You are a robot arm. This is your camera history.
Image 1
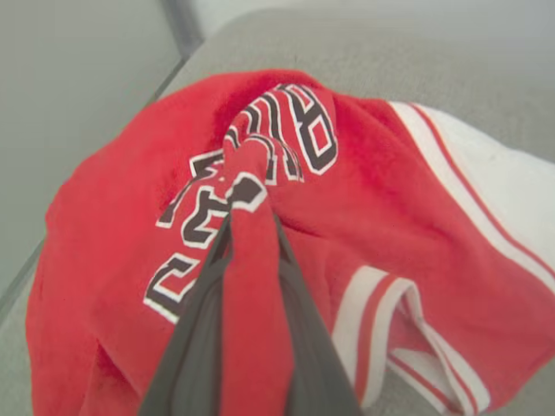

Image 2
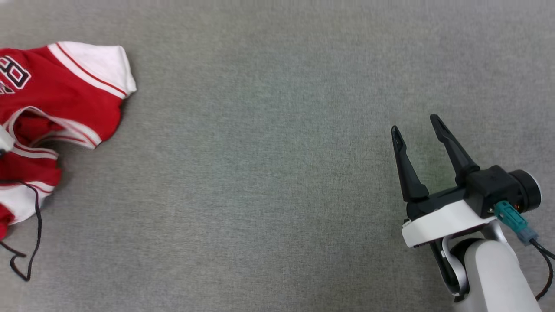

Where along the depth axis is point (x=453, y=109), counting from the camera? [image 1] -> 221 millimeters.
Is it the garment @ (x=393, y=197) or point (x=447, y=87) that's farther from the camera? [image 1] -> Point (x=447, y=87).
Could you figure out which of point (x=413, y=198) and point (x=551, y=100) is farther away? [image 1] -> Point (x=551, y=100).
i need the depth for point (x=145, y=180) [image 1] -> 172 millimeters.
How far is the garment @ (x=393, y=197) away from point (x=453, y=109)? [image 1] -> 116 millimeters.
